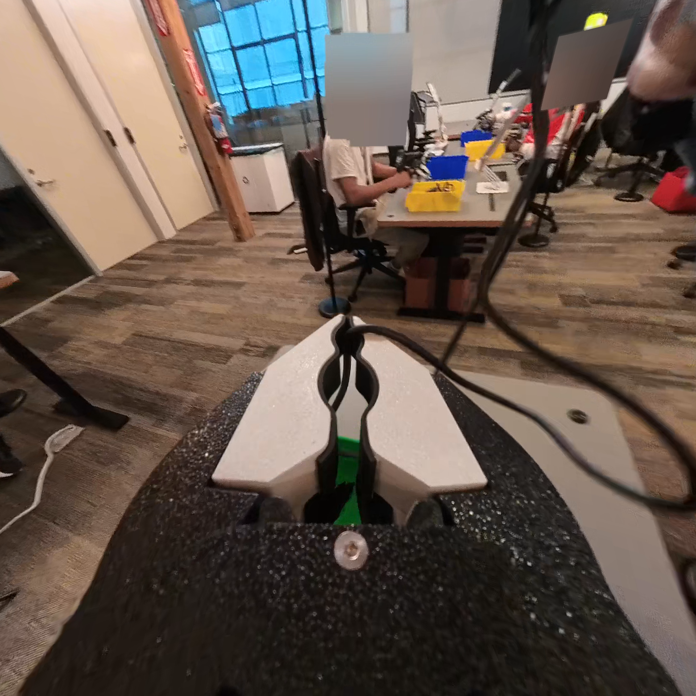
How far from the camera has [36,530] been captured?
1.24 m

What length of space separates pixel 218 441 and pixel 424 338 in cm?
187.6

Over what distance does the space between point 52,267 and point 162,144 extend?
2114 millimetres

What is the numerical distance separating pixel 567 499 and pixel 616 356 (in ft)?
5.14

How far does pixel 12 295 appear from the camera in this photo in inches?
106.48

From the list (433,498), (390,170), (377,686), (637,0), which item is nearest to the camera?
(377,686)

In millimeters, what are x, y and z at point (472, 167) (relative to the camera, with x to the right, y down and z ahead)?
(950, -1381, 2235)

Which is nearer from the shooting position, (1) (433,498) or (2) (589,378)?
(1) (433,498)

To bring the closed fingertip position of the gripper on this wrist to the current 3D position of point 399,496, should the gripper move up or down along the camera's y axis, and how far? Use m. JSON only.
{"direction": "down", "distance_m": 0.051}

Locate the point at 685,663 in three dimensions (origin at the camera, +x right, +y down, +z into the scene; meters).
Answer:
(0.376, 0.351, 0.326)

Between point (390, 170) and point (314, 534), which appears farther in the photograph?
point (390, 170)

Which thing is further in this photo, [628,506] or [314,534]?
[628,506]

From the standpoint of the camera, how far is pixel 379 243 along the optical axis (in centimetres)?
202.7

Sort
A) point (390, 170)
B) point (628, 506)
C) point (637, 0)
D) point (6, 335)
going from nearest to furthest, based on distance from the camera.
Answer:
point (628, 506)
point (6, 335)
point (390, 170)
point (637, 0)

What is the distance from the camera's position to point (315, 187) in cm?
176.6

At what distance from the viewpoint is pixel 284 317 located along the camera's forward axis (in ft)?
7.31

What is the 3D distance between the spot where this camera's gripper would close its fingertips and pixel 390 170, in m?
2.15

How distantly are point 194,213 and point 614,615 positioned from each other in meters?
5.34

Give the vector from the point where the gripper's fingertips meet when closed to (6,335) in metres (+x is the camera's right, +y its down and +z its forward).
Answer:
(-1.539, -0.039, 1.163)

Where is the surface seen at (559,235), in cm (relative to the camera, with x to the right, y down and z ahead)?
(194.1, -103.1, 268.4)

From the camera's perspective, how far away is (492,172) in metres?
2.00

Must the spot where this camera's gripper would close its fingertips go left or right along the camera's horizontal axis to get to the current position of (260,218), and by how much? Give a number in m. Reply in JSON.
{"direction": "left", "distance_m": 1.234}

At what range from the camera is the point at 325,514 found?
474 mm

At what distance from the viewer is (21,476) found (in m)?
1.44

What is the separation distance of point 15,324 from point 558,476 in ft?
13.13

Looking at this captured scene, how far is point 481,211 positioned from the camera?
5.029 ft

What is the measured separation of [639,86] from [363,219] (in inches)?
73.63
